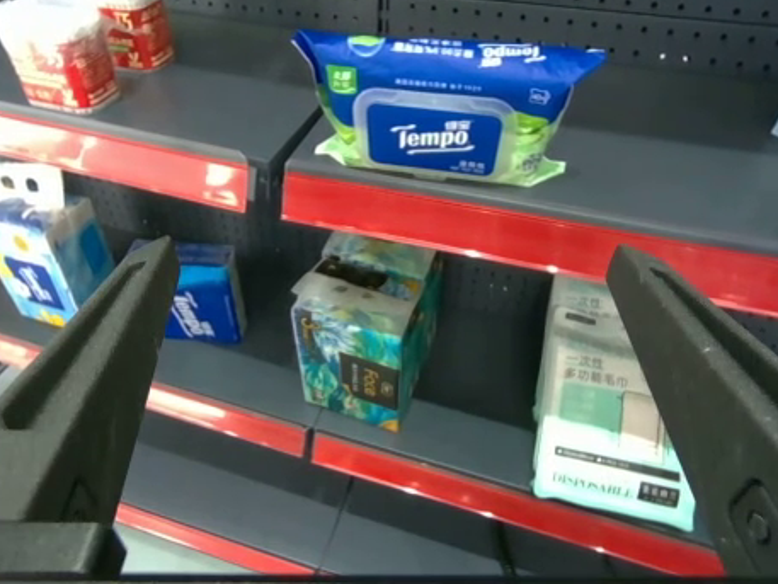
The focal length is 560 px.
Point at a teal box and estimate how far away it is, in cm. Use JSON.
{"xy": [43, 244], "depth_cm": 68.5}
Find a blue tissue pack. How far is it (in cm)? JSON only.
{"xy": [206, 319], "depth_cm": 74.2}
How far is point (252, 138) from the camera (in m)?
0.453
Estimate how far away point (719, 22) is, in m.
0.523
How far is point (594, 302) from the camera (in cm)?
71.5
